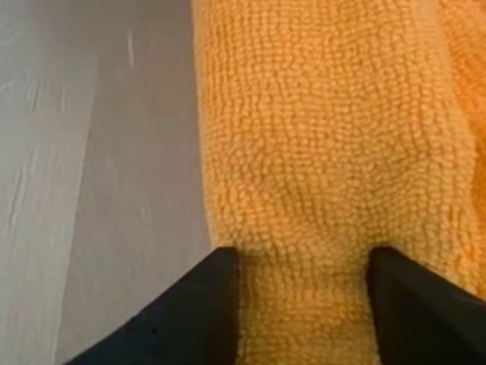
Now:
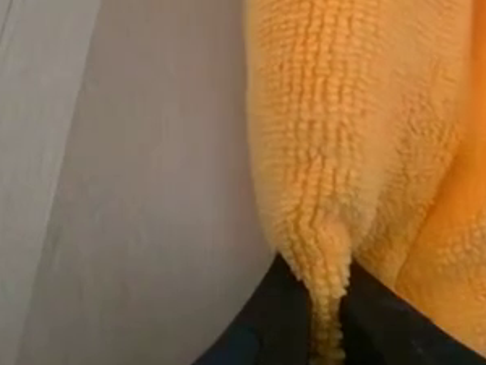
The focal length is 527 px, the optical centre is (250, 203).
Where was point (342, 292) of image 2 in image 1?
on the gripper
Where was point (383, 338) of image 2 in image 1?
on the gripper
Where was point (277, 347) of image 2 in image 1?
on the gripper
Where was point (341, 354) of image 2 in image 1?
on the gripper
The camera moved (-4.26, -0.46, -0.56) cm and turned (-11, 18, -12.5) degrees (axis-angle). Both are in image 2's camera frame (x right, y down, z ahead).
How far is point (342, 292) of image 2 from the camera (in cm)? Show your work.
In image 1: it moves with the camera, so can't triangulate
Depth by eye ≈ 8.7 cm
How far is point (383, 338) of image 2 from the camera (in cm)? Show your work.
In image 1: it moves with the camera, so can't triangulate
Depth by eye ≈ 7.0 cm
